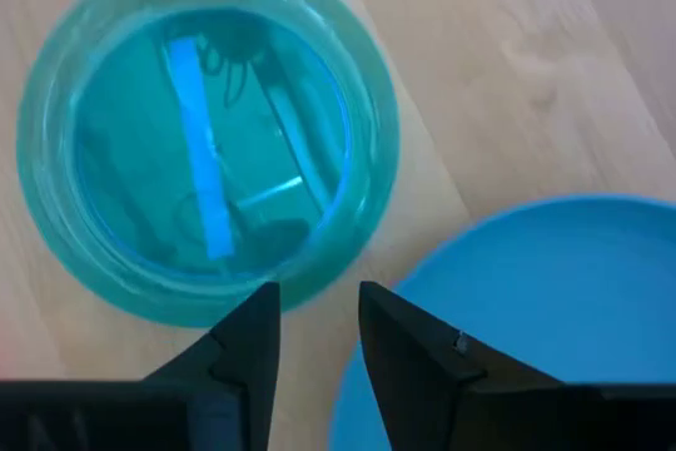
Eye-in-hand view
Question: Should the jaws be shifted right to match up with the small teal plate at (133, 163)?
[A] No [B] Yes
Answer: [A] No

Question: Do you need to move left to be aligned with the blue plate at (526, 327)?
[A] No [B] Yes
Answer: [A] No

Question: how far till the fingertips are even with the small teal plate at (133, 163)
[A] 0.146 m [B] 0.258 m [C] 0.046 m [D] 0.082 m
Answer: [D] 0.082 m

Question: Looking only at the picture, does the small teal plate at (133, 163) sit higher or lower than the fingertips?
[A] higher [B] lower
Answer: [A] higher

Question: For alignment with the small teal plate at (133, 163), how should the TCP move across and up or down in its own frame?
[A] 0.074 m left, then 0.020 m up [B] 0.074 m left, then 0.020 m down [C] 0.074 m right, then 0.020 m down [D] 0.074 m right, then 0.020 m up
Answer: [A] 0.074 m left, then 0.020 m up

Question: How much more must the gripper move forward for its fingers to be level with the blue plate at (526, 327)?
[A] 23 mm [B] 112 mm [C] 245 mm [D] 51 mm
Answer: [D] 51 mm

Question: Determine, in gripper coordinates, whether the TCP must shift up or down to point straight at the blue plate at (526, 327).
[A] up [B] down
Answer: [B] down

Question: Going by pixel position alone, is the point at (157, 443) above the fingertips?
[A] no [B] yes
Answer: [A] no

